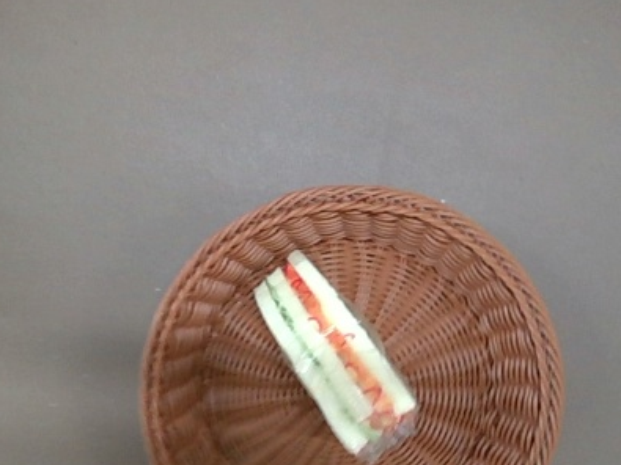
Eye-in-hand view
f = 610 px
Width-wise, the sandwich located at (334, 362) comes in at fifty-one millimetres.
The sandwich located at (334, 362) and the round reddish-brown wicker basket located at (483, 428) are one hundred sixty millimetres apart.
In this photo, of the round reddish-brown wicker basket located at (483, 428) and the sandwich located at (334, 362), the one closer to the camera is the sandwich.
